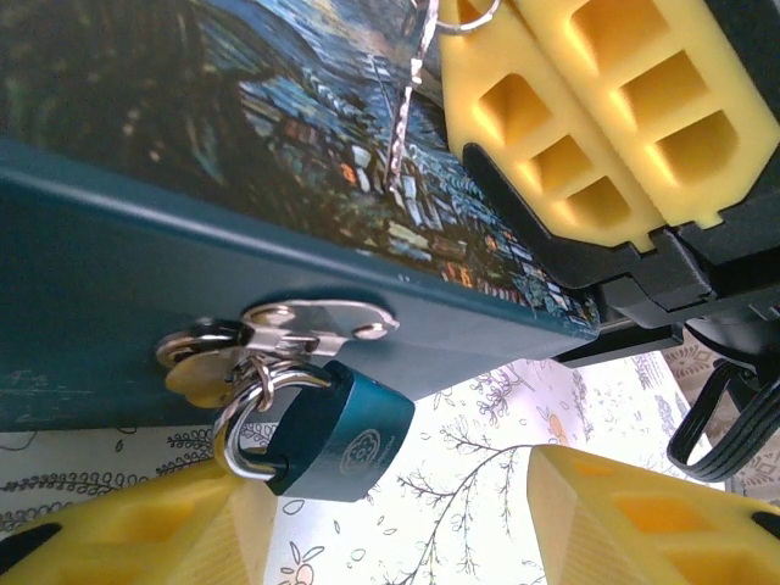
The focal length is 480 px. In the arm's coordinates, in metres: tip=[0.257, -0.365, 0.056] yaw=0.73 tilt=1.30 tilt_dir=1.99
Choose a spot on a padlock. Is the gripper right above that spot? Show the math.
Padlock: pixel (343, 440)
Where the gripper would land: (283, 510)
Gap right in the image ≈ -0.020 m (measured parallel to the ground, though from here the point appears right of the landing spot)
Gap up in the image ≈ -0.003 m
Image right, in the arm's axes = (cos(yaw), sin(yaw)) = (cos(0.73), sin(0.73)) = (0.745, 0.667)
Image up, in the arm's axes = (-sin(yaw), cos(yaw)) = (-0.667, 0.745)
Move = gap right × image right + gap up × image up = -0.020 × (0.745, 0.667) + (-0.003) × (-0.667, 0.745) = (-0.013, -0.016) m
Target = tip + move = (0.257, -0.365) + (-0.013, -0.016) = (0.244, -0.381) m
Length of the move = √((-0.013)² + (-0.016)²) = 0.021 m
Lined up (within 0.02 m)? 0.021 ≥ 0.02, so no
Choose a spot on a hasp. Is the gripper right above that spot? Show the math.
Hasp: pixel (311, 322)
Where the gripper would land: (283, 510)
Gap right in the image ≈ -0.041 m (measured parallel to the ground, though from here the point appears right of the landing spot)
Gap up in the image ≈ 0.002 m
Image right, in the arm's axes = (cos(yaw), sin(yaw)) = (cos(0.73), sin(0.73)) = (0.745, 0.667)
Image up, in the arm's axes = (-sin(yaw), cos(yaw)) = (-0.667, 0.745)
Move = gap right × image right + gap up × image up = -0.041 × (0.745, 0.667) + 0.002 × (-0.667, 0.745) = (-0.032, -0.026) m
Target = tip + move = (0.257, -0.365) + (-0.032, -0.026) = (0.225, -0.391) m
Length of the move = √((-0.032)² + (-0.026)²) = 0.041 m
Lined up (within 0.02 m)? 0.041 ≥ 0.02, so no
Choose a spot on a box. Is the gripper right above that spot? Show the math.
Box: pixel (184, 269)
Where the gripper would land: (283, 510)
Gap right in the image ≈ -0.059 m
Gap up in the image ≈ -0.004 m
Image right, in the arm's axes = (cos(yaw), sin(yaw)) = (cos(0.73), sin(0.73)) = (0.745, 0.667)
Image up, in the arm's axes = (-sin(yaw), cos(yaw)) = (-0.667, 0.745)
Move = gap right × image right + gap up × image up = -0.059 × (0.745, 0.667) + (-0.004) × (-0.667, 0.745) = (-0.041, -0.042) m
Target = tip + move = (0.257, -0.365) + (-0.041, -0.042) = (0.216, -0.407) m
Length of the move = √((-0.041)² + (-0.042)²) = 0.059 m
Lined up (within 0.02 m)? 0.059 ≥ 0.02, so no
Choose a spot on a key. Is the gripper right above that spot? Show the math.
Key: pixel (402, 116)
Where the gripper would land: (283, 510)
Gap right in the image ≈ -0.042 m (measured parallel to the ground, though from here the point appears right of the landing spot)
Gap up in the image ≈ 0.030 m
Image right, in the arm's axes = (cos(yaw), sin(yaw)) = (cos(0.73), sin(0.73)) = (0.745, 0.667)
Image up, in the arm's axes = (-sin(yaw), cos(yaw)) = (-0.667, 0.745)
Move = gap right × image right + gap up × image up = -0.042 × (0.745, 0.667) + 0.030 × (-0.667, 0.745) = (-0.051, -0.006) m
Target = tip + move = (0.257, -0.365) + (-0.051, -0.006) = (0.206, -0.371) m
Length of the move = √((-0.051)² + (-0.006)²) = 0.051 m
Lined up (within 0.02 m)? 0.051 ≥ 0.02, so no
